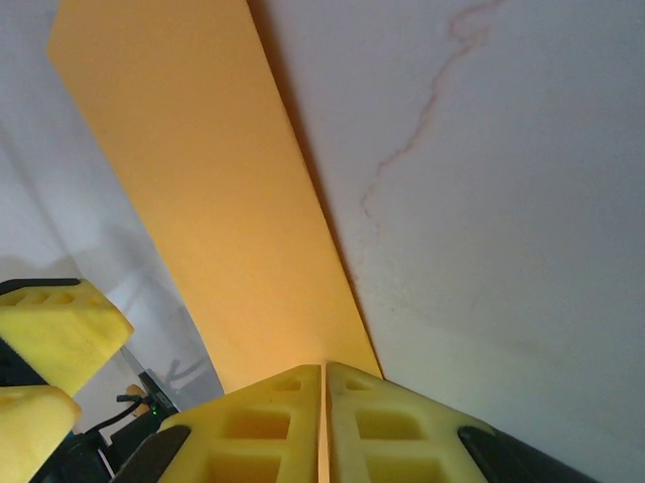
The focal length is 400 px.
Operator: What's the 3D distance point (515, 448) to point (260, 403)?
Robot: Around 43 mm.
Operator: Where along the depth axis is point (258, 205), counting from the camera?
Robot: Around 82 mm.
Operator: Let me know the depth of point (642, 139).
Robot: Around 33 mm.
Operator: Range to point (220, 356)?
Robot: Around 160 mm.
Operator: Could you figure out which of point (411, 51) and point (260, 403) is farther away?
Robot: Point (260, 403).
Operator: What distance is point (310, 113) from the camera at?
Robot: Around 61 mm.
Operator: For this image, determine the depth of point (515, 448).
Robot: Around 60 mm.
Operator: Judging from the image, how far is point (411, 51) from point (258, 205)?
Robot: Around 46 mm.
